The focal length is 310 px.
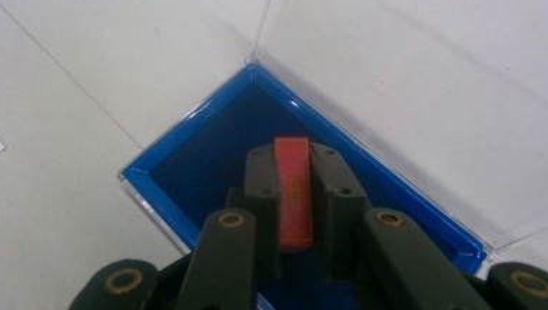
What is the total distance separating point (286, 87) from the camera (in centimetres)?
14.9

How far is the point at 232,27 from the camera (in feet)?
0.604

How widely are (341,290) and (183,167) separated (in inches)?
3.23

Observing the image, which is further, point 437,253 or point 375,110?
point 375,110

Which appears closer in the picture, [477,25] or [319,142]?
[319,142]

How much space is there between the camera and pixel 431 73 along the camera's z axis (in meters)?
0.177

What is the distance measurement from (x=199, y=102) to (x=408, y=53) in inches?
4.82

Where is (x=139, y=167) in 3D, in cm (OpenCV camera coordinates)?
(-5.9, 0.6, 13.4)

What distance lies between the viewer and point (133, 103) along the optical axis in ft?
0.537

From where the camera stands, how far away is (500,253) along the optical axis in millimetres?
144

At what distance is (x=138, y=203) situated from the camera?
0.475 feet

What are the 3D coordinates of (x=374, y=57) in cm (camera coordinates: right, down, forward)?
(5.7, -5.6, 17.9)

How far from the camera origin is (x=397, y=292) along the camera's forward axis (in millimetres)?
53

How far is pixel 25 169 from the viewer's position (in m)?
0.149

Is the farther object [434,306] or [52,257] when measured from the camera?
[52,257]

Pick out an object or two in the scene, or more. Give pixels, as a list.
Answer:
- blue-lined clear plastic box (176, 156)

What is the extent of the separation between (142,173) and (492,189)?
165 mm

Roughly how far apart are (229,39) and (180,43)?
0.028 metres
